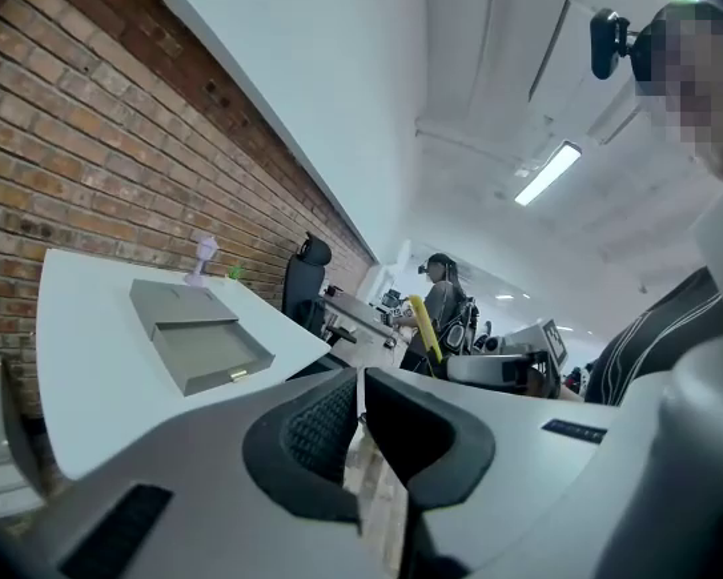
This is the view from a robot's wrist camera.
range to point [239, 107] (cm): 47.2
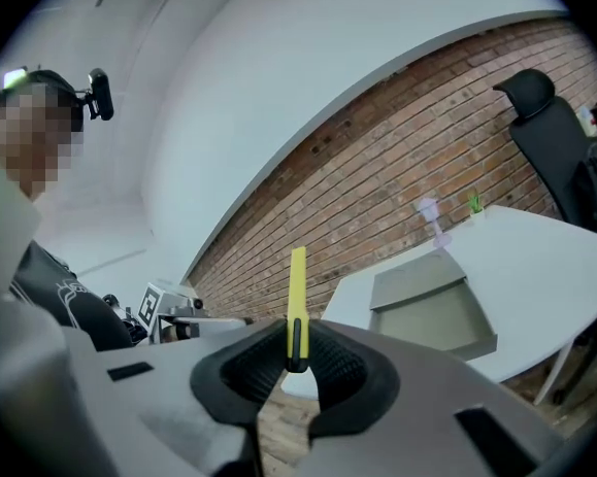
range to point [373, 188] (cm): 61.2
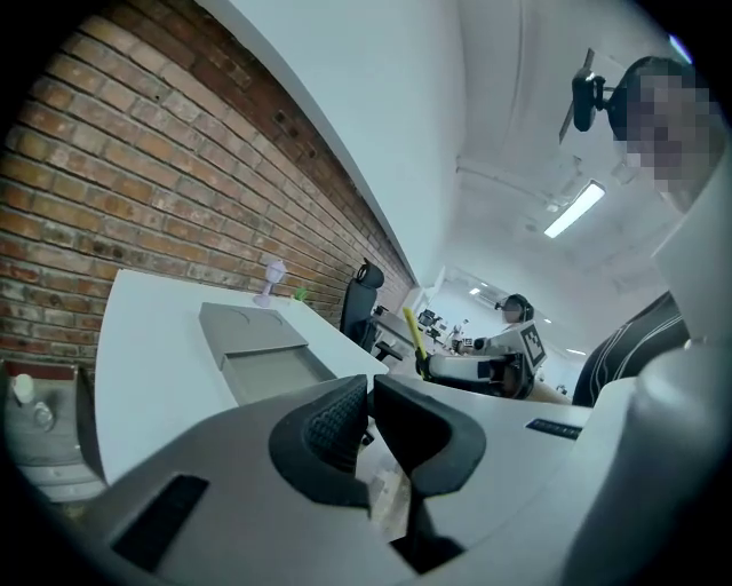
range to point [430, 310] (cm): 468.5
